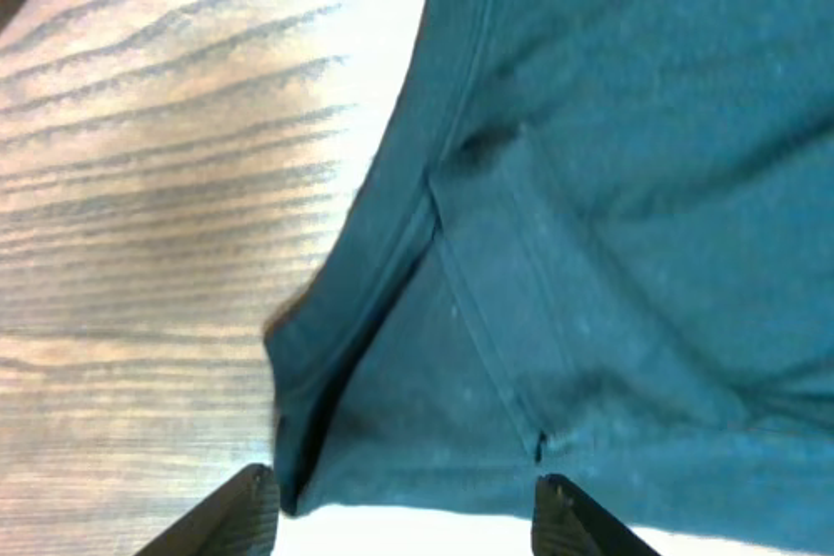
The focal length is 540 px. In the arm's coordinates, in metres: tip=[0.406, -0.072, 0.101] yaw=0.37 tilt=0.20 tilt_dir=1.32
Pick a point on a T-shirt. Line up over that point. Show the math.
T-shirt: at (619, 306)
Spot straight below the gripper: (371, 308)
Offset right in the picture ~ 0.096 m
Offset up in the picture ~ -0.002 m
Picture right, in the arm's axes = (cos(yaw), sin(yaw)) = (cos(0.37), sin(0.37)) = (0.932, 0.362)
Picture up, in the arm's axes = (-sin(yaw), cos(yaw)) = (-0.362, 0.932)
Move = offset right * picture right + offset up * picture up = 0.096 * (0.932, 0.362) + (-0.002) * (-0.362, 0.932) = (0.090, 0.033) m
Goal = tip + move = (0.406, -0.072) + (0.090, 0.033) = (0.496, -0.039) m
Length of the move = sqrt(0.090**2 + 0.033**2) = 0.096 m
Lined up already (within 0.02 m)? 0.096 >= 0.02, so no
